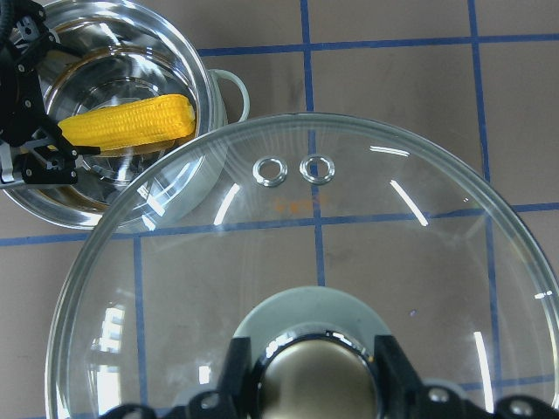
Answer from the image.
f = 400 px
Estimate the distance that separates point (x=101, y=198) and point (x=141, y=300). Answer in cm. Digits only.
29.5

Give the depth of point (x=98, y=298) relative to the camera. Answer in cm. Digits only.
21.4

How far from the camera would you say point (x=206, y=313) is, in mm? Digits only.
244

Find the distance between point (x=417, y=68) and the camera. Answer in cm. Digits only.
55.1

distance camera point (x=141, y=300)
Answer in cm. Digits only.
23.1

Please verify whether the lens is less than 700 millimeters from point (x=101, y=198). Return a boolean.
True

